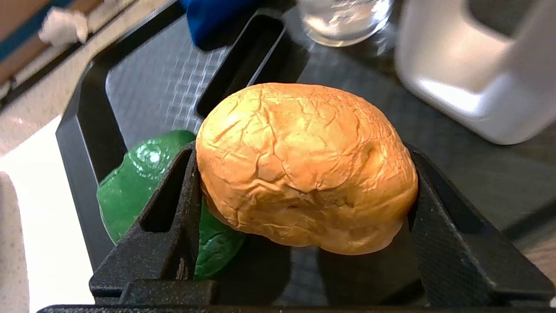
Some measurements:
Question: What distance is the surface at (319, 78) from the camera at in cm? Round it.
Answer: 21 centimeters

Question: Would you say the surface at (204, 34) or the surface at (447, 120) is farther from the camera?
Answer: the surface at (204, 34)

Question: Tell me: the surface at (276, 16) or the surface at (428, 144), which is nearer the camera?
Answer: the surface at (428, 144)

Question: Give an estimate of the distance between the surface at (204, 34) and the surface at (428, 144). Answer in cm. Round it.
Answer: 21 centimeters

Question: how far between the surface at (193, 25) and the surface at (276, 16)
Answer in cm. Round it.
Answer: 8 centimeters

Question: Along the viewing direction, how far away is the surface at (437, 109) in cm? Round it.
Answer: 18 centimeters

